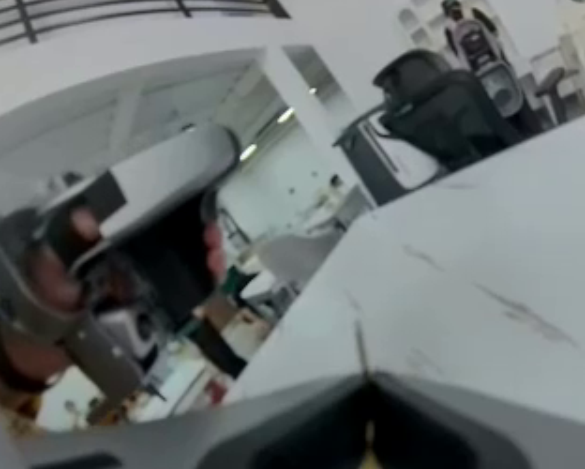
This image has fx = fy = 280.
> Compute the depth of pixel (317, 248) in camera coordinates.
138.1 centimeters
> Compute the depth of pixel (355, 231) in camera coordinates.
67.7 centimeters
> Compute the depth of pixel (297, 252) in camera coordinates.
136.5 centimeters
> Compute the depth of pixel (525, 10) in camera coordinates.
169.4 centimeters
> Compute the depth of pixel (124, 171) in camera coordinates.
13.1 centimeters
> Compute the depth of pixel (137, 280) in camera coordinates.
16.9 centimeters
